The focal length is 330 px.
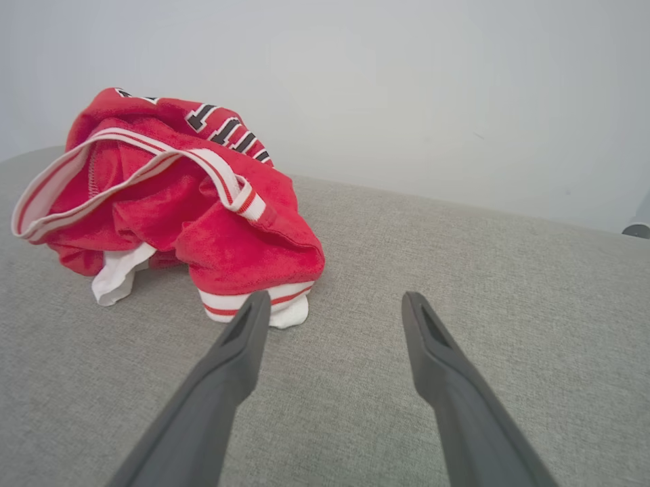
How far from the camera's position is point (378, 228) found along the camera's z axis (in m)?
0.313

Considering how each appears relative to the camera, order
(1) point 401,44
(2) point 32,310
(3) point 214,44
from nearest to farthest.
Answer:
(2) point 32,310, (1) point 401,44, (3) point 214,44

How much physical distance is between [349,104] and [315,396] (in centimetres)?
44.4

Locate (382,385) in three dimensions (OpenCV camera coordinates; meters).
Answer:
(0.033, 0.082, 0.192)

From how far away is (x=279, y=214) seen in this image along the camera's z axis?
0.661 ft

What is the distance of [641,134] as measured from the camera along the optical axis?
413mm

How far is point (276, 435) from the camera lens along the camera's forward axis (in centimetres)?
17.5

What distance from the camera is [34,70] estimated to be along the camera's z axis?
2.289 feet

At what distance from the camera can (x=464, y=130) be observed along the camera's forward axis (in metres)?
0.484

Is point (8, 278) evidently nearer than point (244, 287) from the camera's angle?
No

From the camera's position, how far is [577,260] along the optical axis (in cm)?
28.2

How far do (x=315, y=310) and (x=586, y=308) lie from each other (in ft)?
0.643

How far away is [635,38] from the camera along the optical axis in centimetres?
36.0

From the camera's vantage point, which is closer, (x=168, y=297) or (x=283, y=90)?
(x=168, y=297)

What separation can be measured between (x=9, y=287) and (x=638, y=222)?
31.59 inches

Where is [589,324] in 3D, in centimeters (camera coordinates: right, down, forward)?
(18.3, 5.6, 22.6)

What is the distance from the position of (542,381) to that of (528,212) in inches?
15.92

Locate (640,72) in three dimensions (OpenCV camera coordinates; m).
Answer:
(0.376, -0.204, 0.377)

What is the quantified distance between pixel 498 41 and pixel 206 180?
41.4 cm

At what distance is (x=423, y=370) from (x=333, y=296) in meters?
0.159

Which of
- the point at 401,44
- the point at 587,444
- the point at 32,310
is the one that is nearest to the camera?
the point at 587,444

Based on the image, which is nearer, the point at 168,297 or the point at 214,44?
the point at 168,297

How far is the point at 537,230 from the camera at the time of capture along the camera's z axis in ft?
1.056
